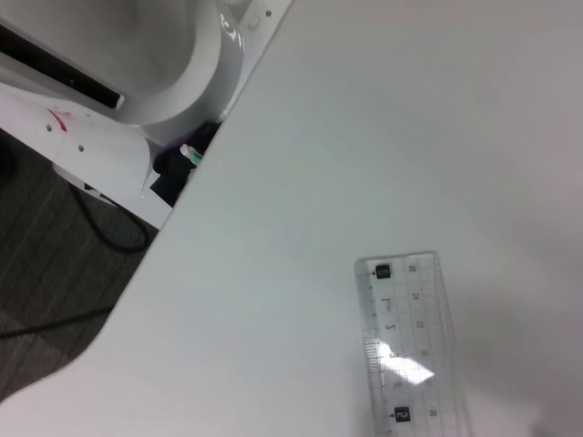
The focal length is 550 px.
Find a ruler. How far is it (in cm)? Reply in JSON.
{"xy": [415, 393], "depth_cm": 20.1}
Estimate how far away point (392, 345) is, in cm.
20.3
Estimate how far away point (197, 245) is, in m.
0.219
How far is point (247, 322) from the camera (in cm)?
21.3
